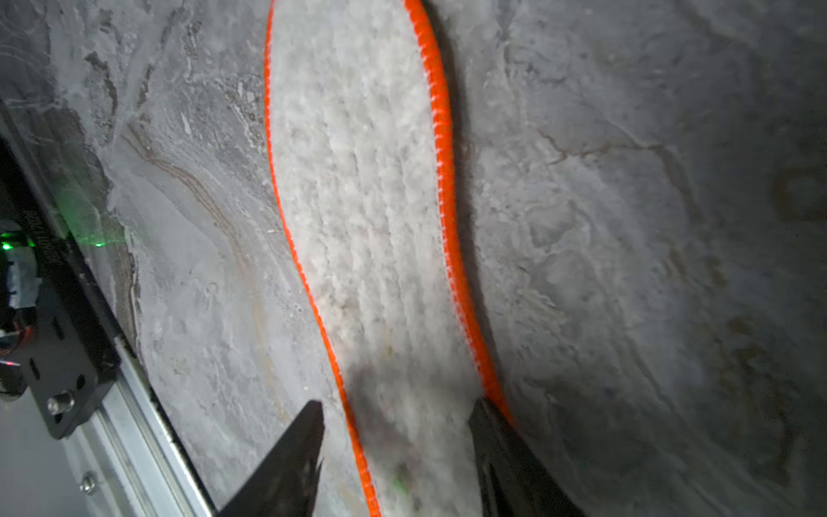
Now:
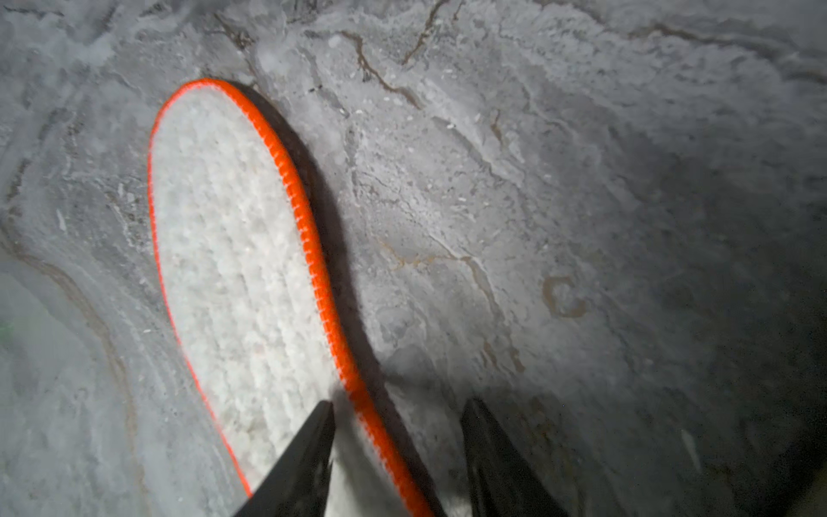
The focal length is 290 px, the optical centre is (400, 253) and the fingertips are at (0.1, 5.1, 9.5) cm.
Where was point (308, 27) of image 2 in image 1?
out of view
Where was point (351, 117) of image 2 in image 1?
out of view
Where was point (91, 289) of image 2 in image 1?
[216, 191]
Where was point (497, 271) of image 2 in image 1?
[701, 162]
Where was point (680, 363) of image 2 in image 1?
out of view
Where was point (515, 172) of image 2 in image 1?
[748, 27]
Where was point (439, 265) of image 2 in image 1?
[616, 156]
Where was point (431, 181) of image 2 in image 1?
[615, 50]
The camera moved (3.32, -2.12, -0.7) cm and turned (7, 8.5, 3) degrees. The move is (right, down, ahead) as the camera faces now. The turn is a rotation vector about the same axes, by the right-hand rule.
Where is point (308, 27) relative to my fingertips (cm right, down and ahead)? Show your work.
Same point in image 1: out of view, so can't triangulate
Depth by eye ≈ 11.3 cm
Right of the camera ≈ -3.6 cm
Down from the camera ≈ -8.2 cm
From the fingertips = (right, down, depth) - fingertips = (-3.6, -8.2, 11.3) - (0.1, 5.1, 9.5) = (-3.7, -13.3, 1.8) cm
If I closed now, would that point be between the fingertips? no
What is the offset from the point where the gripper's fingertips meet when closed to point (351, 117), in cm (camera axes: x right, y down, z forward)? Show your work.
Same point in image 1: out of view, so can't triangulate
Depth by eye ≈ 10.7 cm
Right of the camera ≈ -1.8 cm
Down from the camera ≈ -4.7 cm
From the fingertips = (right, down, depth) - fingertips = (-1.8, -4.7, 10.7) - (0.1, 5.1, 9.5) = (-1.9, -9.8, 1.2) cm
If I closed now, would that point be between the fingertips? no
